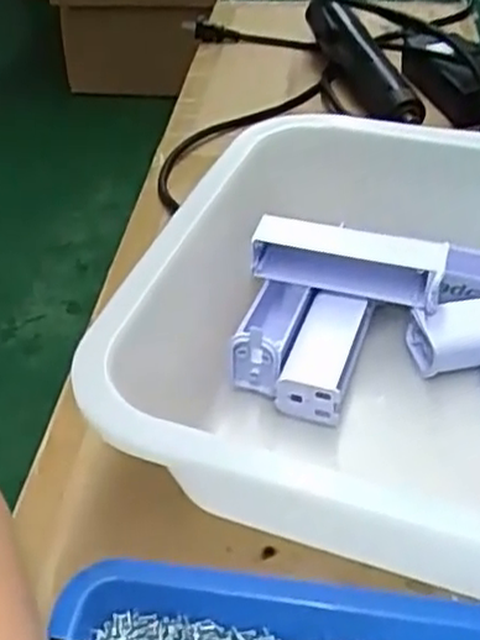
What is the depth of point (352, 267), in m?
0.41
